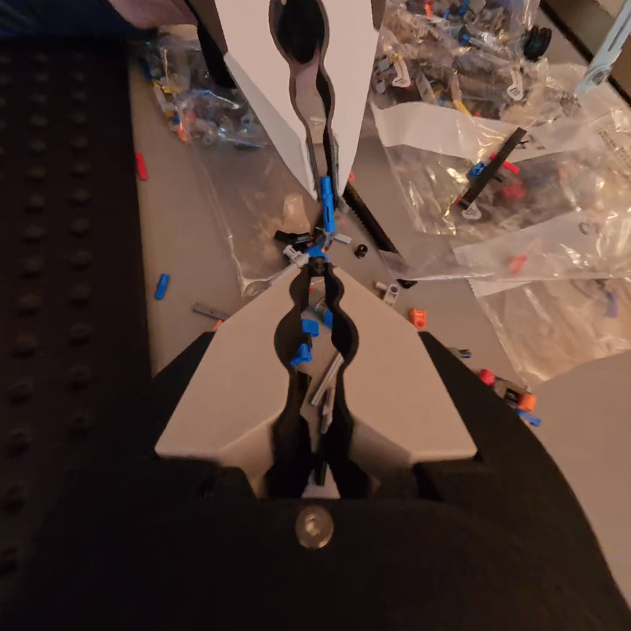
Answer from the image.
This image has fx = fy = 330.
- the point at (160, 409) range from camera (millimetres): 73
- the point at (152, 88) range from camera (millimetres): 258
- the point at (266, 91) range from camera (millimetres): 126
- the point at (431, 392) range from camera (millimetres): 77
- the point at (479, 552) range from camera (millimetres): 48
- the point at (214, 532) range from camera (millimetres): 50
